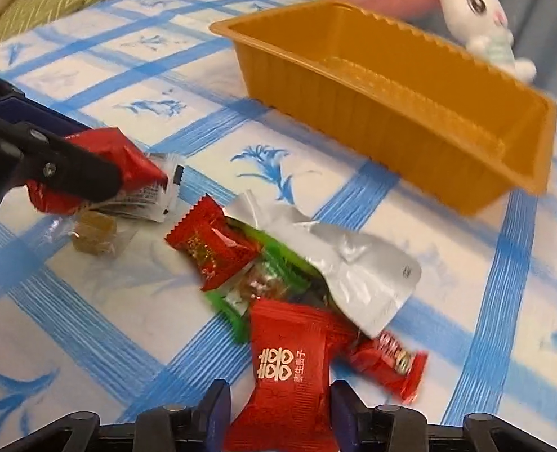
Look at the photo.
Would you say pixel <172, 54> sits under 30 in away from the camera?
yes
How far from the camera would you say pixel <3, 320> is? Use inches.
6.6 in from the camera.
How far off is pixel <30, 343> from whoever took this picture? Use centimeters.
16.2 cm or so.
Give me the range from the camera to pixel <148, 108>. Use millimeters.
Somewhere near 317 mm.
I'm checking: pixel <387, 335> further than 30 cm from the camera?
no
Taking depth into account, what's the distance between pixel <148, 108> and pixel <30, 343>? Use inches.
My estimate is 8.4 in.
